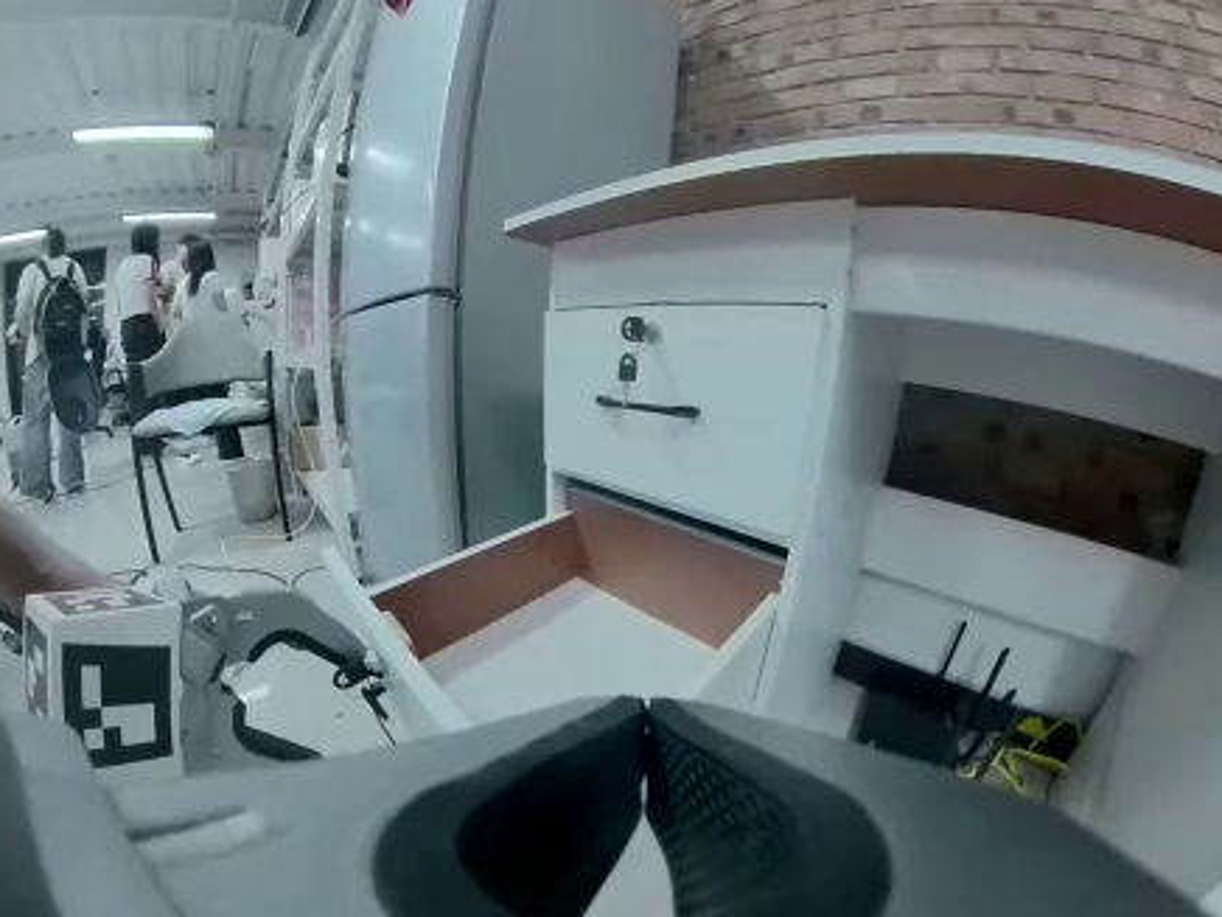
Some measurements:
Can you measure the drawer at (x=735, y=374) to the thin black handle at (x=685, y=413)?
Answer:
0.052 meters
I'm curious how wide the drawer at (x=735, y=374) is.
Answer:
0.175 meters
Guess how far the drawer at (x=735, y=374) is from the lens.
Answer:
0.321 meters
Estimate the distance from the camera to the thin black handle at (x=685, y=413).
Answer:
0.343 meters
